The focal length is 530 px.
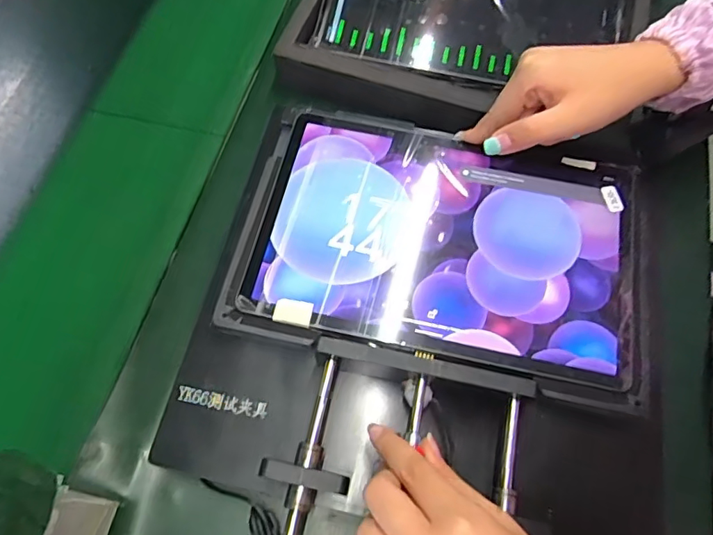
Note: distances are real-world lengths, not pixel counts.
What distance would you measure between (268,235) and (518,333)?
0.180m

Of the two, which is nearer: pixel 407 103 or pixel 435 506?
pixel 435 506

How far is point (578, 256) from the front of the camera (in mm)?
362

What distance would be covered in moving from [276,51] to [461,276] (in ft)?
0.802

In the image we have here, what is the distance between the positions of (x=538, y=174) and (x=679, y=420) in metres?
0.186

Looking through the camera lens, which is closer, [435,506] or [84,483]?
[435,506]

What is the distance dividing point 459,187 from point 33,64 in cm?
41.9

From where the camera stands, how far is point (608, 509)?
1.020 feet

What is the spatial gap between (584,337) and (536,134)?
0.133 meters

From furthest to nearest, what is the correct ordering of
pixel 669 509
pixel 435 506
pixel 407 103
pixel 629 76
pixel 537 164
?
pixel 407 103
pixel 537 164
pixel 629 76
pixel 669 509
pixel 435 506

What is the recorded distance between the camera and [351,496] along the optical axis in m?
0.313

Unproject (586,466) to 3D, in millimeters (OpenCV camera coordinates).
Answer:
(141, 122, 321)

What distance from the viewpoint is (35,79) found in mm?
490

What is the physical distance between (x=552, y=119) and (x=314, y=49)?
213 millimetres

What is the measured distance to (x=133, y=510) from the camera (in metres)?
0.322

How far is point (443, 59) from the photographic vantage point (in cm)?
45.1

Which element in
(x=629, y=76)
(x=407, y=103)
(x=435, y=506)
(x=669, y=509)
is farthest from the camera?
(x=407, y=103)

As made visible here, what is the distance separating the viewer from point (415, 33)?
0.455m

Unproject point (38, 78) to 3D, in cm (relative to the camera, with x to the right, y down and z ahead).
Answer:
(-29.6, -17.7, 49.1)

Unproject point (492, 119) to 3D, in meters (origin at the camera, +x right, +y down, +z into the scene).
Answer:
(0.096, -0.105, 0.372)

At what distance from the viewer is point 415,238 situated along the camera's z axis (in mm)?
365

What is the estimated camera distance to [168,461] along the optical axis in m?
0.320

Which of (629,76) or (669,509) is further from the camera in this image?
(629,76)
